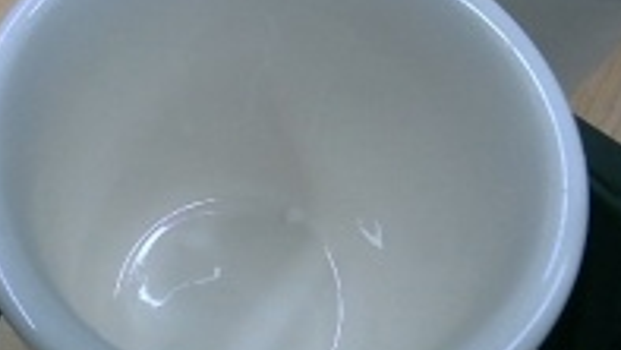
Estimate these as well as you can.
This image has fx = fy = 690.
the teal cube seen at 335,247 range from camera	Teal cube not visible
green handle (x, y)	Green handle not found
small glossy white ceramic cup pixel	266,187
